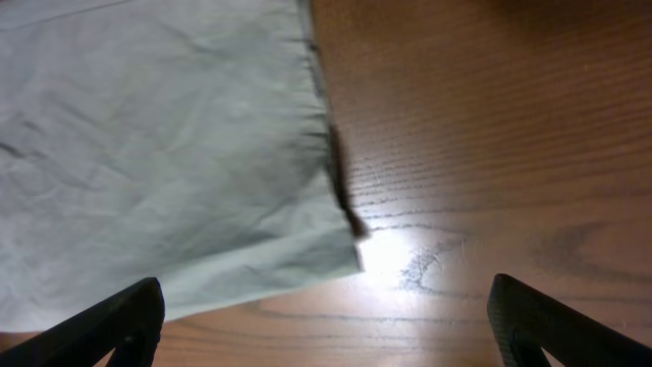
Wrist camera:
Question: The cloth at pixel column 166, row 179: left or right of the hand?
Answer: left

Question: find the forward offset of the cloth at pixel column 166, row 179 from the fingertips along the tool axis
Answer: 17.0 cm

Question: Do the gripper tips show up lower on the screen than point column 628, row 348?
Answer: no

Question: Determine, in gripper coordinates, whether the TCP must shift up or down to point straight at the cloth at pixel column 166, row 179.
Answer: down

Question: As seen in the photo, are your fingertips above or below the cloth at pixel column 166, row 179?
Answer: below

